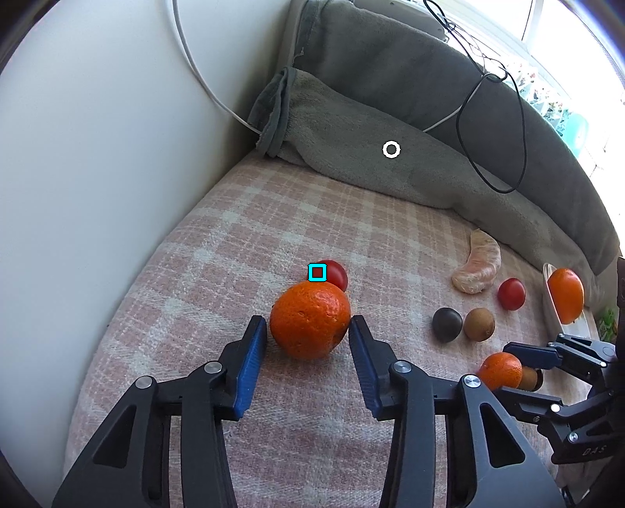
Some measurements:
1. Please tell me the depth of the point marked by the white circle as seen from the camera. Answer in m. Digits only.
0.234
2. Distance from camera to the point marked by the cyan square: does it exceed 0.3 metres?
No
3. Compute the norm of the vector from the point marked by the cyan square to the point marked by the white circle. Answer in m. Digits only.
0.181
